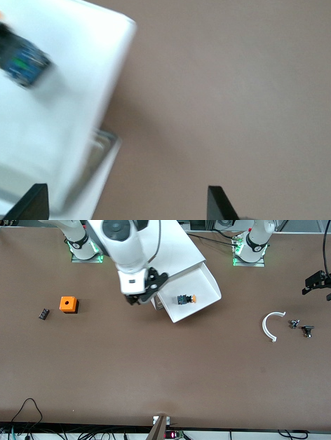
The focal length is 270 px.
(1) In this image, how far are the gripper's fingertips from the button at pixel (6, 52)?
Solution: 17.7 centimeters
